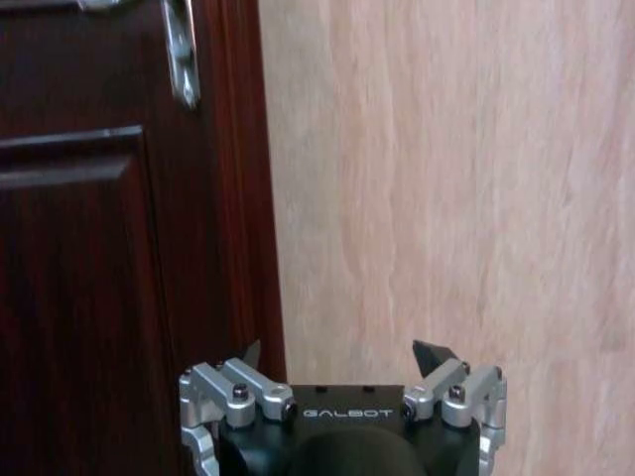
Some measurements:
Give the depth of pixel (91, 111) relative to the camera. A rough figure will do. 18 in
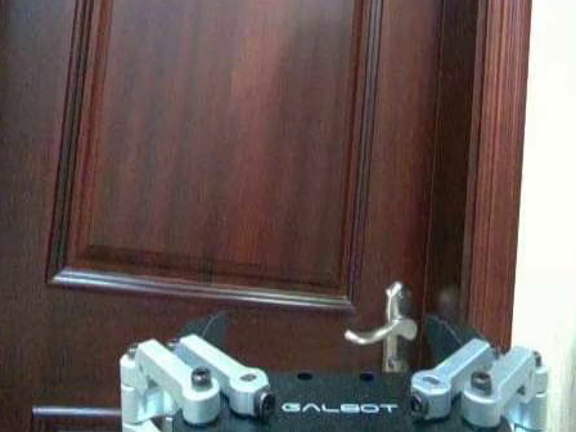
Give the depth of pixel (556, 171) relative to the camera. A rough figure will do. 25 in
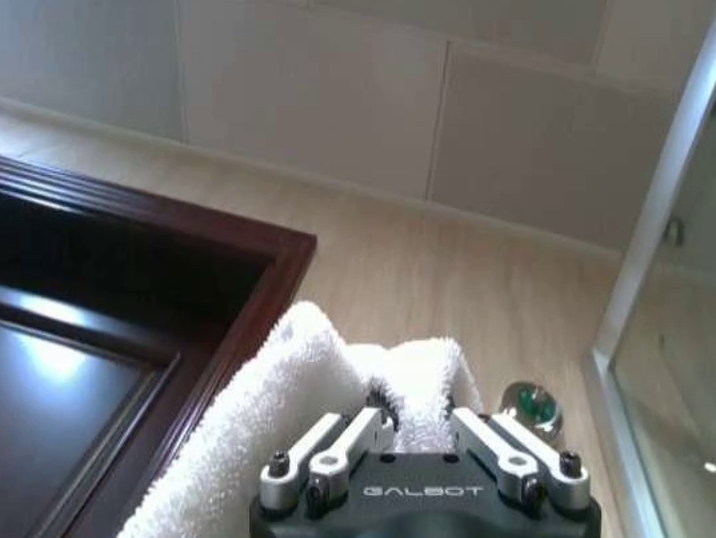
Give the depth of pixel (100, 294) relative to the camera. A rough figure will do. 35 in
